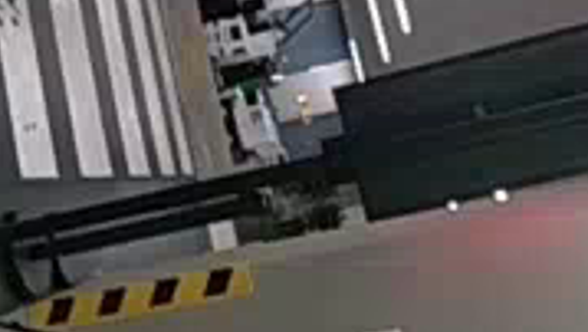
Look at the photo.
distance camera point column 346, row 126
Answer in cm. Around 174.9cm
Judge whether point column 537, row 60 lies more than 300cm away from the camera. No
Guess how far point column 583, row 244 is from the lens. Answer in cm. Around 242.4cm
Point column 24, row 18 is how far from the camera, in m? Around 2.928m
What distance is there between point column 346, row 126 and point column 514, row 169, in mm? Around 404mm
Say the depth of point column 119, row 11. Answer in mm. Around 4759mm
